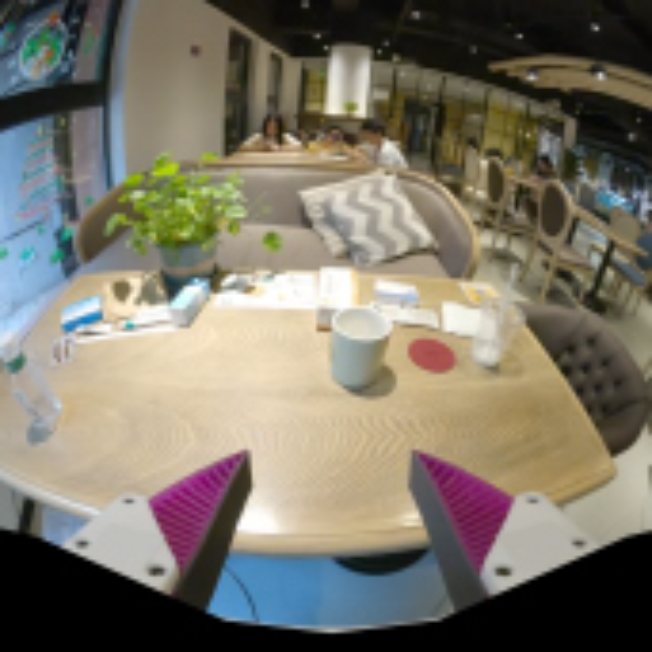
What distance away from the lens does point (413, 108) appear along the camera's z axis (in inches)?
199.51

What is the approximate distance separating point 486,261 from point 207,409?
3022mm

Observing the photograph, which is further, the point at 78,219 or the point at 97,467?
the point at 78,219

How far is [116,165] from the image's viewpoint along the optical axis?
1.520m

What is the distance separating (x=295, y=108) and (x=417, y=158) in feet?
8.110

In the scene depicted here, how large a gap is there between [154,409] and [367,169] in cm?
151.6

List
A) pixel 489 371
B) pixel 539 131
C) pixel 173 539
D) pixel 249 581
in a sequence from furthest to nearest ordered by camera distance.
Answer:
pixel 539 131 > pixel 249 581 > pixel 489 371 > pixel 173 539

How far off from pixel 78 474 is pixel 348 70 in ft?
18.374

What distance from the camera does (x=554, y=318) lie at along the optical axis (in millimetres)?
912

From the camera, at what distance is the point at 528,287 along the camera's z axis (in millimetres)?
2486

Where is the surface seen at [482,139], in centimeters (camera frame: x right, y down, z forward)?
(299.3, -362.6, 516.8)

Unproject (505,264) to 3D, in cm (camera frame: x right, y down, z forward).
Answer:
(171.1, -59.1, 283.1)

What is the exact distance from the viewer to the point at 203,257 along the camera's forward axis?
0.663 m

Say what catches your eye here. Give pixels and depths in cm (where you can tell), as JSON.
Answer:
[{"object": "striped cushion", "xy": [367, 219], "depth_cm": 135.6}, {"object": "potted green plant", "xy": [177, 211], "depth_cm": 57.6}, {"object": "red coaster", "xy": [432, 356], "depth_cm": 57.3}, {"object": "glass", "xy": [43, 406]}, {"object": "white mug", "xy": [360, 348], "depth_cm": 45.0}, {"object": "light wooden table", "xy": [268, 421], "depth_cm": 43.7}]

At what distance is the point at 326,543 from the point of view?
30.6 centimetres

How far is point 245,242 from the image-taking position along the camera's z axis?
1417 mm

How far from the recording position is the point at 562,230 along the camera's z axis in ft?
6.228

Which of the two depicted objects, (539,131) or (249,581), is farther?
(539,131)
